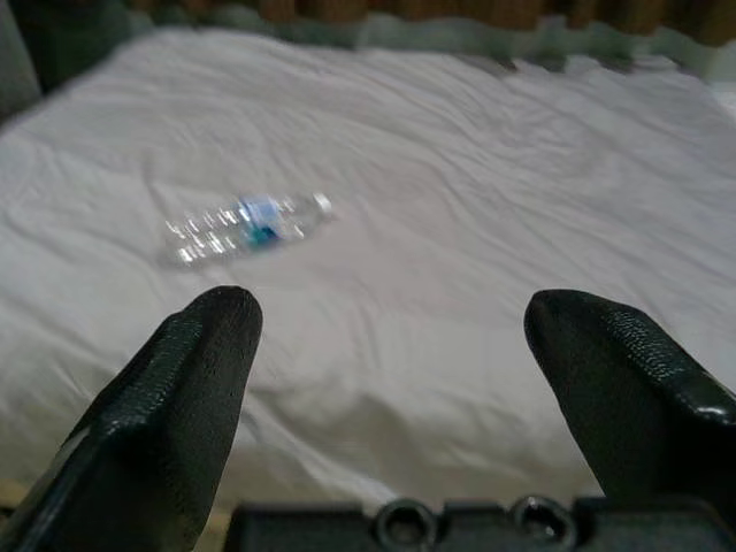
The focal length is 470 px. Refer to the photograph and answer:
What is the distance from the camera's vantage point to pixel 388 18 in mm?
1052

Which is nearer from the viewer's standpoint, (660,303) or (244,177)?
(660,303)

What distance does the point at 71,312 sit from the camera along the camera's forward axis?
0.45 m

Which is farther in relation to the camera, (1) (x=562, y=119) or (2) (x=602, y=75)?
(2) (x=602, y=75)

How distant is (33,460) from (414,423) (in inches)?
13.65

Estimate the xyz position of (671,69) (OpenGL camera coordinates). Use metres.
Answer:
(0.681, 0.462, -1.052)

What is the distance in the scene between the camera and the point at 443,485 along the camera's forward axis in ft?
1.35

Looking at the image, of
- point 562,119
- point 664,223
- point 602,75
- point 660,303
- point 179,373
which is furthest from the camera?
point 602,75

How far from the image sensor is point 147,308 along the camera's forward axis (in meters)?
0.45

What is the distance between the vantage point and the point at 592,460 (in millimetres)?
80

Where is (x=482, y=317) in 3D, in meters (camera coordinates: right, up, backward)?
(0.113, -0.044, -0.466)

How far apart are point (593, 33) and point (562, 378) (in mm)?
1188

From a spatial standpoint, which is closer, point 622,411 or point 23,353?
point 622,411

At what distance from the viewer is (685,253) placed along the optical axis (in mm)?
556

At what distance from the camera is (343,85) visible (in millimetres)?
923

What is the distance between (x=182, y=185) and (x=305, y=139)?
0.718 feet

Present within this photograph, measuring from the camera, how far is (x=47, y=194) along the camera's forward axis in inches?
23.20

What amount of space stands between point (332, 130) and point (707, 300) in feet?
1.89

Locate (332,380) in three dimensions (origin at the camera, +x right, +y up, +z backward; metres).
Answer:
(-0.032, -0.094, -0.413)

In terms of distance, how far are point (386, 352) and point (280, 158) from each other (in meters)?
0.39

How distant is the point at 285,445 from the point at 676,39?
1.17 m

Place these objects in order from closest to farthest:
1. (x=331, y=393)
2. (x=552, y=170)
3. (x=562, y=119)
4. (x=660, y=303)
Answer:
1. (x=331, y=393)
2. (x=660, y=303)
3. (x=552, y=170)
4. (x=562, y=119)

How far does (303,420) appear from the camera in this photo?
1.325ft
